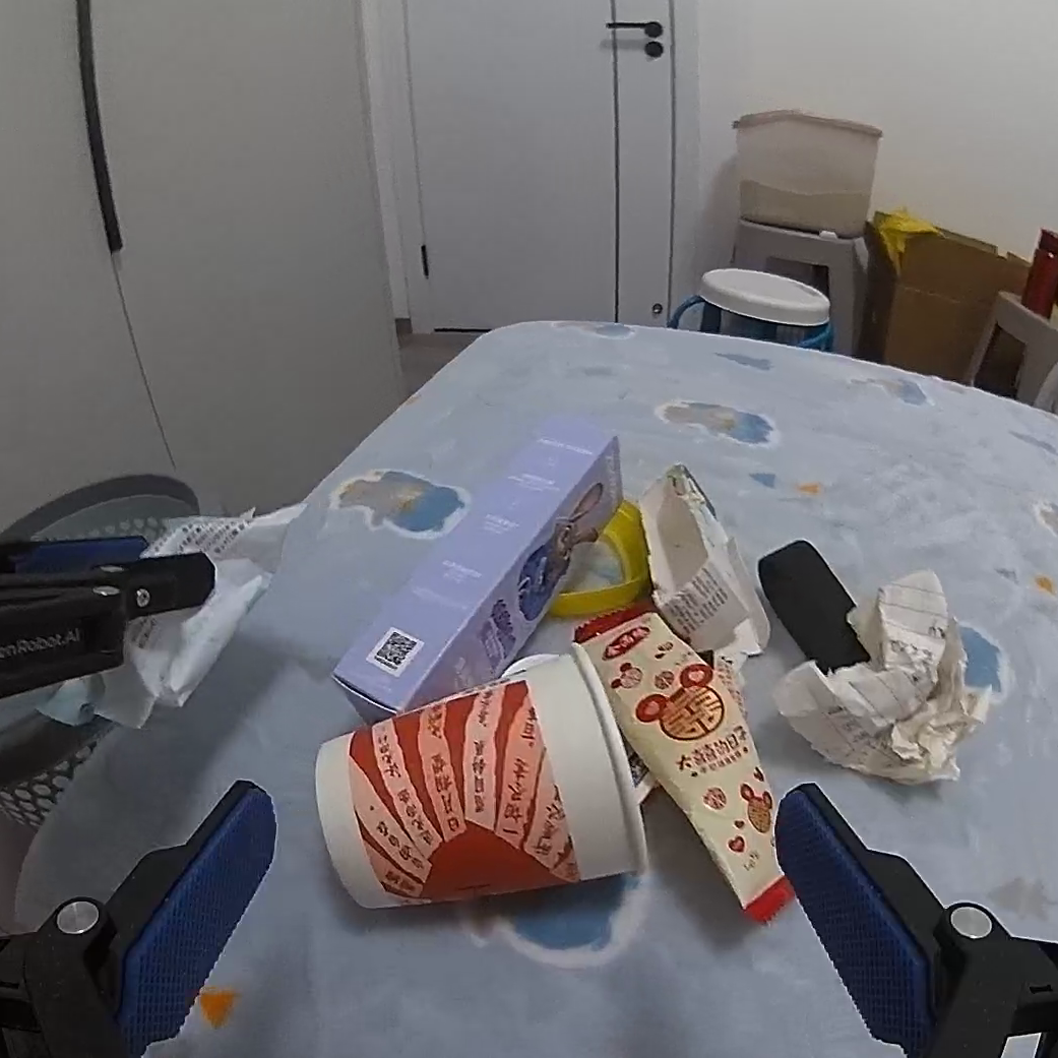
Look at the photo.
- ok so the purple box located at (473, 604) and the paper cup located at (501, 787), which one is further away from the camera in this shot
- the purple box
- What's the paper cup located at (501, 787)'s width?
- 2 in
- If I'm looking through this camera, how far away is the red-and-cream snack packet located at (681, 713)?
- 8 in
- I want to know how far the red-and-cream snack packet located at (681, 713) is from the paper cup located at (501, 787).
- 3 in
